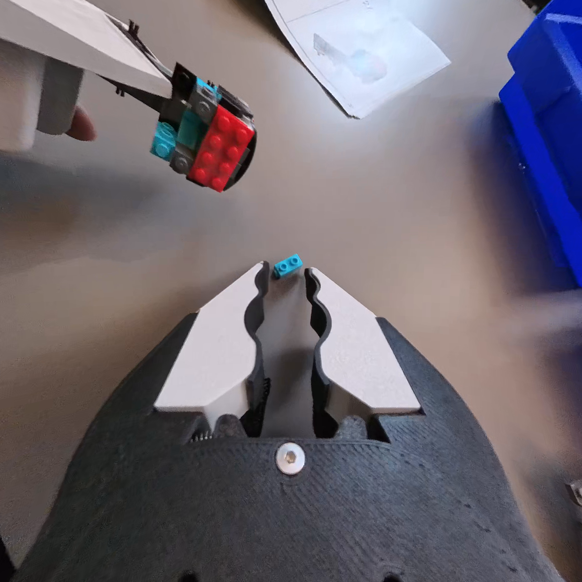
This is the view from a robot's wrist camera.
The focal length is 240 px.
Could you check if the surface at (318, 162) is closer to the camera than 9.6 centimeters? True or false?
false
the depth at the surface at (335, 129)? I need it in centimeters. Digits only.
18.9
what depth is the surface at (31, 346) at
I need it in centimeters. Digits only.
12.4
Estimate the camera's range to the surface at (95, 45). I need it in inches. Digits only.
3.2
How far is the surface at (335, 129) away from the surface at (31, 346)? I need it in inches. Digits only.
9.2
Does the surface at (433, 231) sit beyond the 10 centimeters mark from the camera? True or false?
true
